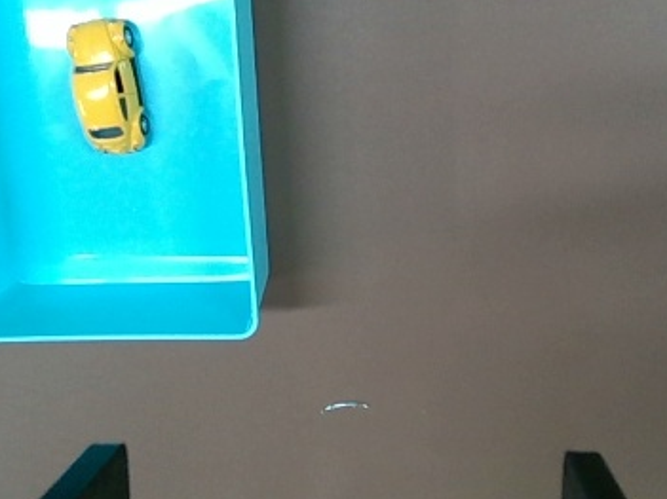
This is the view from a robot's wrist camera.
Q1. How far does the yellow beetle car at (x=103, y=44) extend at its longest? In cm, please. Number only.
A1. 10.3

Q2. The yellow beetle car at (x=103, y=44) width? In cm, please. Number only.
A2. 4.8

